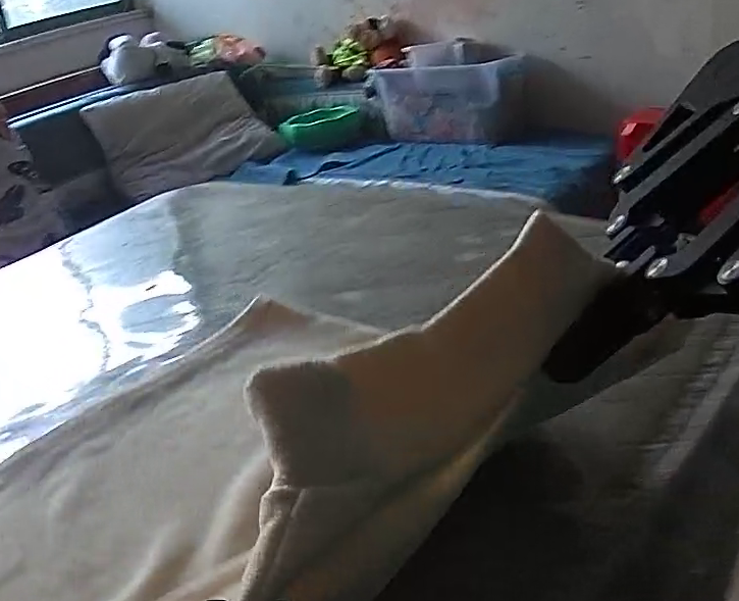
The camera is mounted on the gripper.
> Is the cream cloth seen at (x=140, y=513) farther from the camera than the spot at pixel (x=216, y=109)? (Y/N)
N
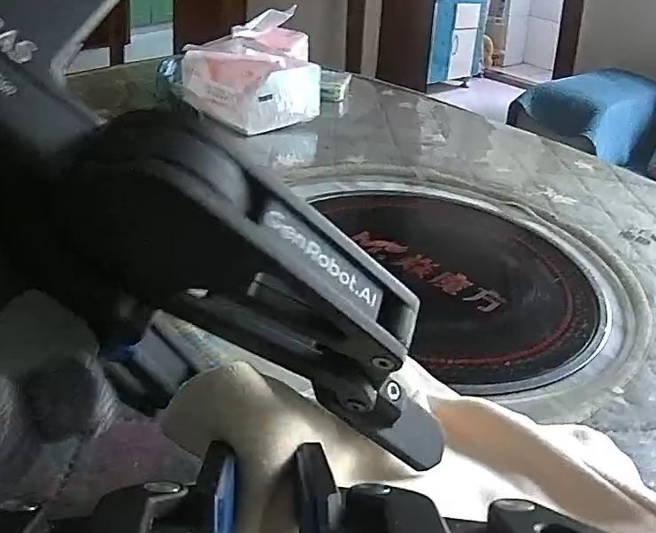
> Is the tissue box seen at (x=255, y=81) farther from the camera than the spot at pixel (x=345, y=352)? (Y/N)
Y
